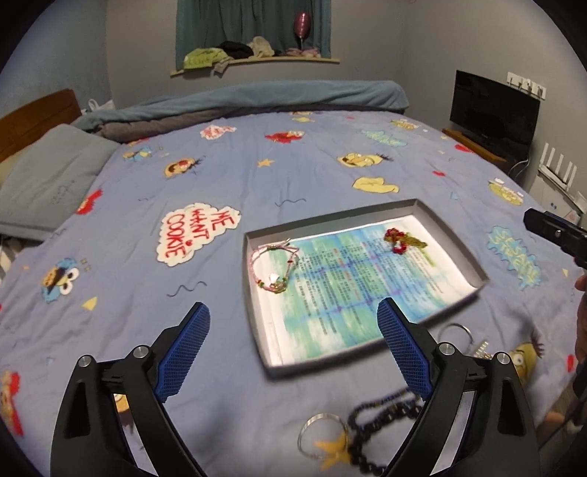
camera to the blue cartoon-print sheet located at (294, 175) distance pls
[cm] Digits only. 49.2
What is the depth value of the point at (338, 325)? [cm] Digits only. 23.4
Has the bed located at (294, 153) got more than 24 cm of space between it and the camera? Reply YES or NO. YES.
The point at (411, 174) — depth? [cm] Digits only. 48.8
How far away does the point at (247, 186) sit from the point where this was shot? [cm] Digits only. 46.5
